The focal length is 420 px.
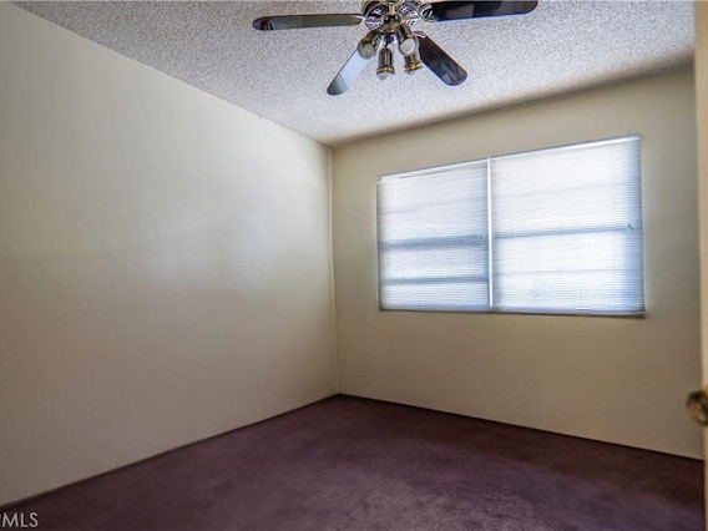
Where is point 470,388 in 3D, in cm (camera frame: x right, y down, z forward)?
(97, 102, 345)

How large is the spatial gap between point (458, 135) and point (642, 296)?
1.84 metres

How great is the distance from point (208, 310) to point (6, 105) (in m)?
1.63

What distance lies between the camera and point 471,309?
3453 millimetres

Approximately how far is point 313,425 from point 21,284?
216 centimetres

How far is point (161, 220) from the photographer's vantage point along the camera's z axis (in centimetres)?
278

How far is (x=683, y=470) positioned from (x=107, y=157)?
389 centimetres

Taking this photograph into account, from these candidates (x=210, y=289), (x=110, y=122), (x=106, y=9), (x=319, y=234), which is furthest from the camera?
(x=319, y=234)

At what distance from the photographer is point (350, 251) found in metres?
4.14

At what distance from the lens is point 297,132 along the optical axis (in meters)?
3.86

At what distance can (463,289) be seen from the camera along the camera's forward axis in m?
3.51

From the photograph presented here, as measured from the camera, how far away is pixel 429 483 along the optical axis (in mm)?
2359

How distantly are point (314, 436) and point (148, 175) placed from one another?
216 cm

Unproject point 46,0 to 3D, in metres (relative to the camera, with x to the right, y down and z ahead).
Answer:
(-1.52, -1.31, 2.07)

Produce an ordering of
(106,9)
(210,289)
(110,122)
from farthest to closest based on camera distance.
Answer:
(210,289), (110,122), (106,9)

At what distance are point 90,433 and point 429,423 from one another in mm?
2339

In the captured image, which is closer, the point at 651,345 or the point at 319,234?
the point at 651,345

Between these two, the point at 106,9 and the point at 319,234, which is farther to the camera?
the point at 319,234

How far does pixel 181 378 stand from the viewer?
2857 mm

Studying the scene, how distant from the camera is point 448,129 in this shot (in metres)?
3.58

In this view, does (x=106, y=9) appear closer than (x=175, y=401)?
Yes

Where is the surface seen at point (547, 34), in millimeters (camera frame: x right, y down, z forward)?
(1069, -1275, 2294)

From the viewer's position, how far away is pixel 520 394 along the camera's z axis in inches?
127
